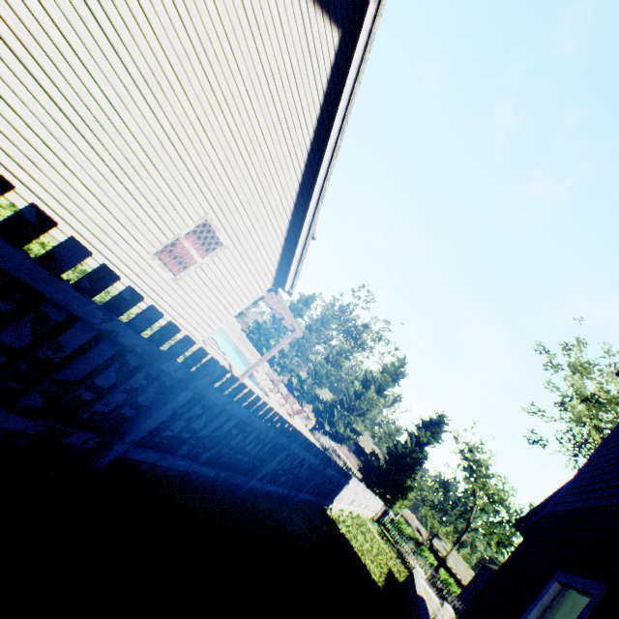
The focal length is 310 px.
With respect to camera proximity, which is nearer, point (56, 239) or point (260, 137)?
point (56, 239)

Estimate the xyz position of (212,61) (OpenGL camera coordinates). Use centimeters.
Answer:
(-170, 435, -542)

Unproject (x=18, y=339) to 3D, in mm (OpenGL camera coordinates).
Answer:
(-1569, -164, -1671)

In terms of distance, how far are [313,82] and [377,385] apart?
32.4 m

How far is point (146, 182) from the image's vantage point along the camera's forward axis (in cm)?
587

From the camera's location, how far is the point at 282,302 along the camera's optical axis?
10539mm

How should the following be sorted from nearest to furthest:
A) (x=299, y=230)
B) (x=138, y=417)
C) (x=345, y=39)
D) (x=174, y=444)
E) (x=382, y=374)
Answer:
(x=138, y=417), (x=174, y=444), (x=345, y=39), (x=299, y=230), (x=382, y=374)

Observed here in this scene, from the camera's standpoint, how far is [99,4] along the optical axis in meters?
4.29

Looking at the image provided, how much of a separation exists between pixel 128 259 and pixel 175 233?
110 cm

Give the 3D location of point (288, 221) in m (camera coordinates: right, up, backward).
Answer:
(-0.57, 2.42, -8.46)

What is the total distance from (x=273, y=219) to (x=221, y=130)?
244 centimetres

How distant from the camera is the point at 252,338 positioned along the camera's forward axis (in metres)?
42.7

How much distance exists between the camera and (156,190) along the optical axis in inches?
238

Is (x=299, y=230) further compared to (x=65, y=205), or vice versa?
(x=299, y=230)

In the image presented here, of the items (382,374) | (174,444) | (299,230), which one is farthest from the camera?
(382,374)

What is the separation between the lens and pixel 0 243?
4.48 feet

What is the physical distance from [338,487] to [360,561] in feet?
7.13

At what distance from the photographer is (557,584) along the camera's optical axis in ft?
10.4

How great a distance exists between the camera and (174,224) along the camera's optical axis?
21.8ft

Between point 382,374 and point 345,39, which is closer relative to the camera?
point 345,39

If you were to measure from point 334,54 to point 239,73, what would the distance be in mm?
2293

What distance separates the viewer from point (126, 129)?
5234mm

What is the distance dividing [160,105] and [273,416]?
549 centimetres
